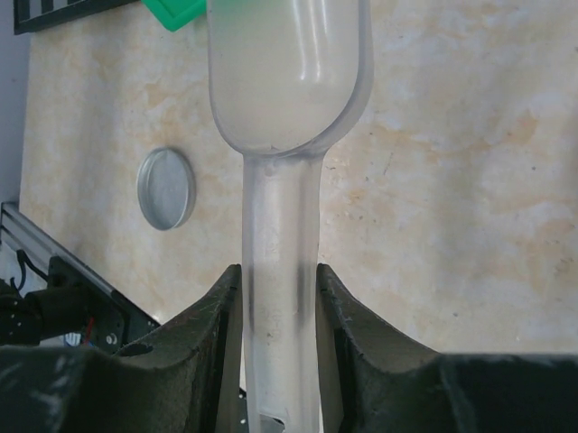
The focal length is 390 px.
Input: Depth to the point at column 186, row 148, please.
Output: Looks like 39.6 cm.
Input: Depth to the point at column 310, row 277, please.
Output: Looks like 13.7 cm.
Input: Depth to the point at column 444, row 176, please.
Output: Looks like 25.0 cm.
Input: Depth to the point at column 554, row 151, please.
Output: Looks like 21.4 cm.
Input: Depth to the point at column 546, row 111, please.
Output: Looks like 21.5 cm.
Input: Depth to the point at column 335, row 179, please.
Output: Looks like 29.7 cm.
